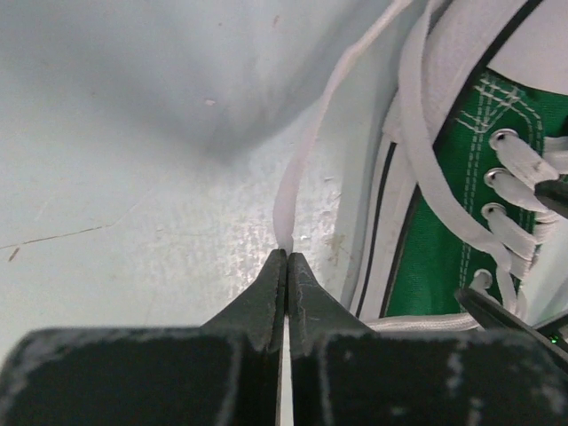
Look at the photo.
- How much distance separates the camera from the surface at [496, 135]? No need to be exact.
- ~14 centimeters.
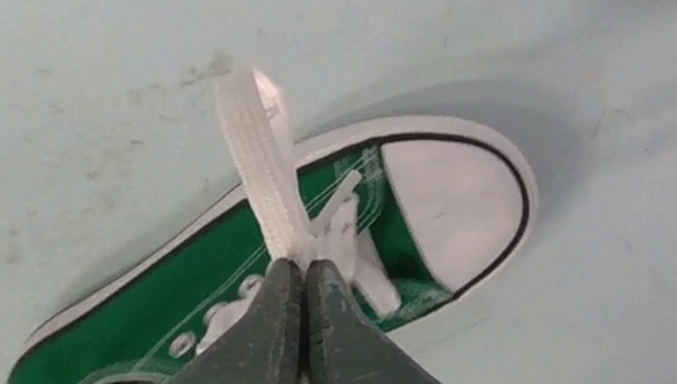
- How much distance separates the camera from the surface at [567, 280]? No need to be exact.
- ~34 centimeters.
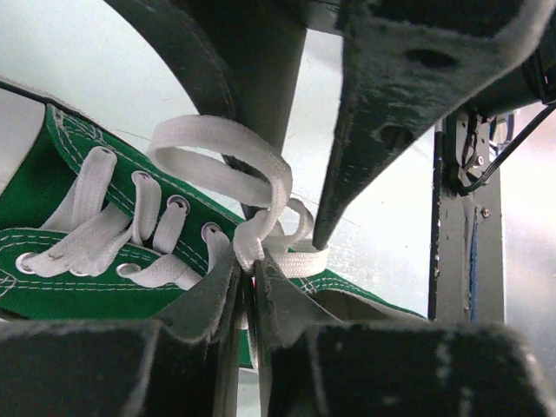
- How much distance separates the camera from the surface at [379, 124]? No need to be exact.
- ~8 centimeters.
